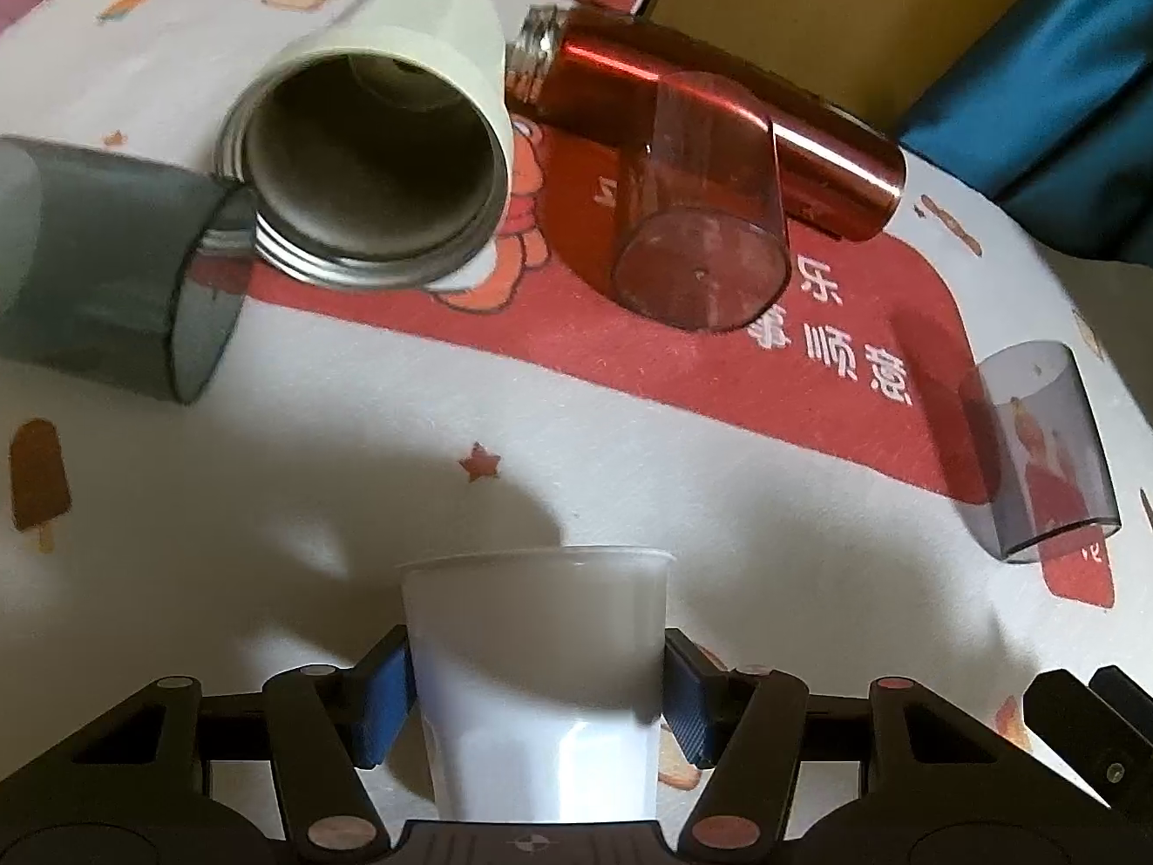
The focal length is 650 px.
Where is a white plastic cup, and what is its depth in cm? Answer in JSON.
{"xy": [539, 684], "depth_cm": 12.0}
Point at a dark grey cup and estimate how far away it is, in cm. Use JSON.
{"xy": [77, 257], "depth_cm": 12.4}
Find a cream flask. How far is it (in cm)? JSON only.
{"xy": [382, 153], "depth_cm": 22.8}
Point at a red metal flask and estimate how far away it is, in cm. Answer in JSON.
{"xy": [834, 173], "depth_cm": 26.4}
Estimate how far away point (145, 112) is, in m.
0.220
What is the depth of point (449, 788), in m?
0.128
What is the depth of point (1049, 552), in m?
0.239
